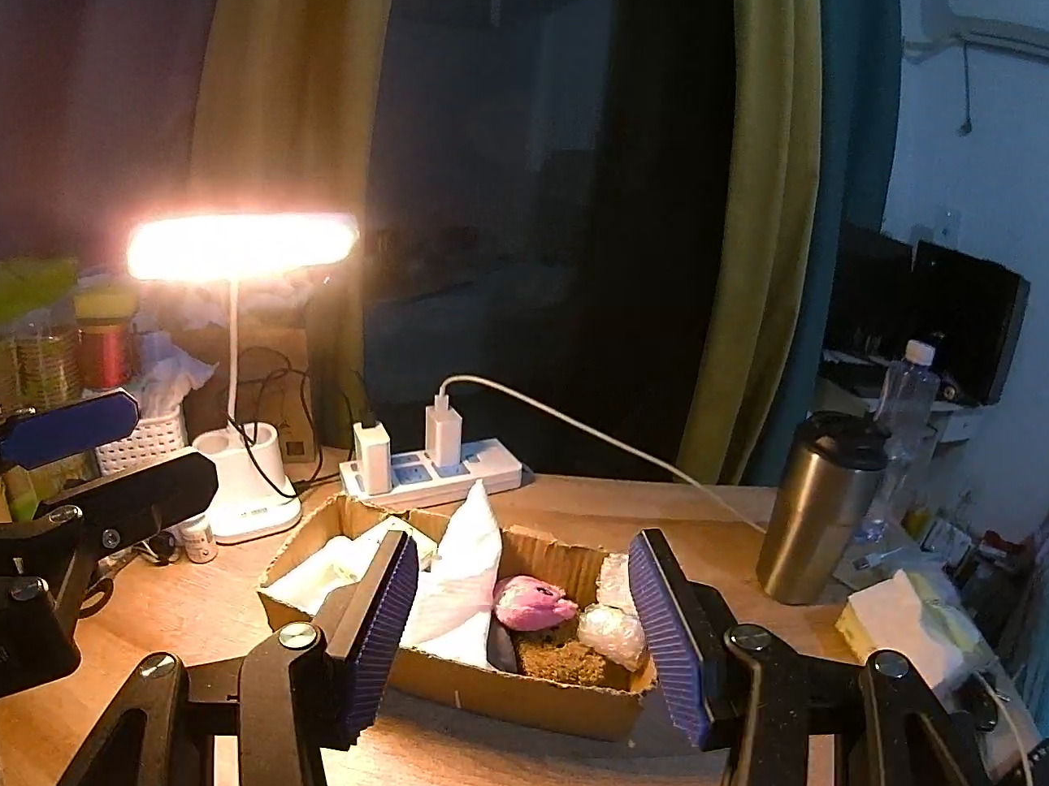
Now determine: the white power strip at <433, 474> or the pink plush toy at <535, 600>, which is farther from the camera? white power strip
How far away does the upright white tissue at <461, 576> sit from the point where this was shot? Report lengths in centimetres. 30.7
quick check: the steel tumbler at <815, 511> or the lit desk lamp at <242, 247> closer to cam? lit desk lamp
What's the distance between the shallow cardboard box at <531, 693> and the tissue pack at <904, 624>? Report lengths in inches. 11.6
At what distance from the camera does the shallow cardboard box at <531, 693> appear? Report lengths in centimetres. 24.6
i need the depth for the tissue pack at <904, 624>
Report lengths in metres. 0.277
